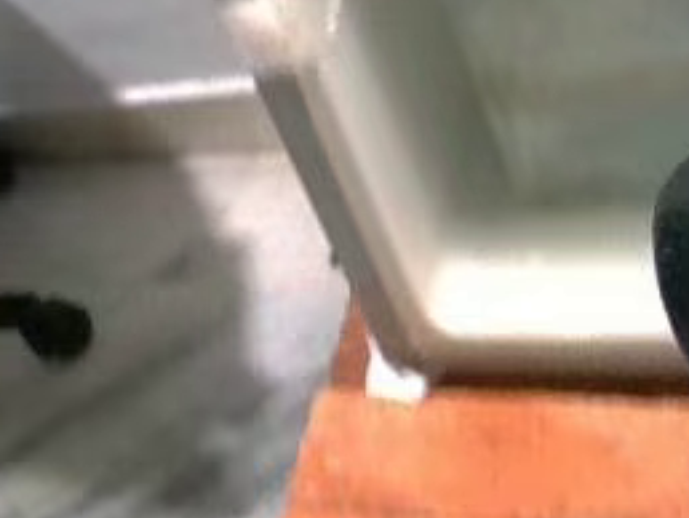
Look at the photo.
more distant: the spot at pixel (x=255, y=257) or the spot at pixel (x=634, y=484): the spot at pixel (x=255, y=257)
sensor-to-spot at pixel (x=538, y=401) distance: 59.4 cm
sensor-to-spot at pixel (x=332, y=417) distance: 63.1 cm
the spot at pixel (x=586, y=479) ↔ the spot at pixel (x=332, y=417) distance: 14.6 cm
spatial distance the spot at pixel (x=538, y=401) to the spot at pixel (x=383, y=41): 22.0 cm
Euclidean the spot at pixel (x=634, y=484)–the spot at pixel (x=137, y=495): 46.7 cm
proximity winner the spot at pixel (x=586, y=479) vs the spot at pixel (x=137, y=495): the spot at pixel (x=586, y=479)
